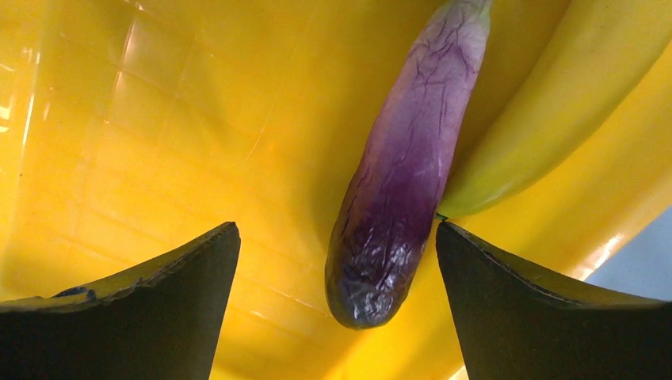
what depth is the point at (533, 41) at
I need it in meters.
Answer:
Around 0.140 meters.
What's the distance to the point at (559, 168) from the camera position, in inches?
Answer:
5.4 inches.
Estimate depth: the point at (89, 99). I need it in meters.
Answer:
About 0.157 meters.
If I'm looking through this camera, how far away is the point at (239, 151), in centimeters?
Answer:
It's about 16.7 centimeters away.
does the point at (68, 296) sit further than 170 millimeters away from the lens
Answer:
no
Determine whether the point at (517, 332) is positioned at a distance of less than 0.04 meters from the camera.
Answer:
no
